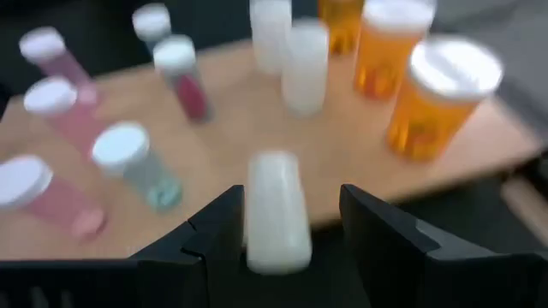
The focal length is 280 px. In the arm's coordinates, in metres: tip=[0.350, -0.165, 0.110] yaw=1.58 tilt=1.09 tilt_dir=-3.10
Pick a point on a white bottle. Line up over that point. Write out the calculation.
White bottle: at (276, 212)
Where the gripper would land: (298, 239)
Offset right in the image ≈ -0.010 m
Offset up in the image ≈ 0.012 m
Image right, in the arm's axes = (cos(yaw), sin(yaw)) = (cos(1.58), sin(1.58)) = (-0.009, 1.000)
Image up, in the arm's axes = (-sin(yaw), cos(yaw)) = (-1.000, -0.009)
Move = offset right · image right + offset up · image up = -0.010 · (-0.009, 1.000) + 0.012 · (-1.000, -0.009) = (-0.012, -0.010) m
New position = tip + move = (0.350, -0.165) + (-0.012, -0.010) = (0.338, -0.175) m
Distance to move = √((-0.012)² + (-0.010)²) = 0.016 m
Lined up before moving (within 0.02 m)? 0.016 < 0.02, so yes
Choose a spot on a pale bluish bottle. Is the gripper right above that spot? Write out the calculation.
Pale bluish bottle: at (137, 163)
Where the gripper would land: (298, 239)
Offset right in the image ≈ -0.079 m
Offset up in the image ≈ 0.030 m
Image right, in the arm's axes = (cos(yaw), sin(yaw)) = (cos(1.58), sin(1.58)) = (-0.009, 1.000)
Image up, in the arm's axes = (-sin(yaw), cos(yaw)) = (-1.000, -0.009)
Move = offset right · image right + offset up · image up = -0.079 · (-0.009, 1.000) + 0.030 · (-1.000, -0.009) = (-0.029, -0.079) m
New position = tip + move = (0.350, -0.165) + (-0.029, -0.079) = (0.321, -0.244) m
Distance to move = √((-0.029)² + (-0.079)²) = 0.084 m
Lined up (within 0.02 m)? 0.084 ≥ 0.02, so no
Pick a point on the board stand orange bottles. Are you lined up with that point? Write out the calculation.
Board stand orange bottles: at (440, 97)
Where the gripper would land: (298, 239)
Offset right in the image ≈ 0.076 m
Offset up in the image ≈ 0.054 m
Image right, in the arm's axes = (cos(yaw), sin(yaw)) = (cos(1.58), sin(1.58)) = (-0.009, 1.000)
Image up, in the arm's axes = (-sin(yaw), cos(yaw)) = (-1.000, -0.009)
Move = offset right · image right + offset up · image up = 0.076 · (-0.009, 1.000) + 0.054 · (-1.000, -0.009) = (-0.055, 0.076) m
New position = tip + move = (0.350, -0.165) + (-0.055, 0.076) = (0.295, -0.089) m
Distance to move = √((-0.055)² + 0.076²) = 0.094 m
Lined up (within 0.02 m)? 0.094 ≥ 0.02, so no
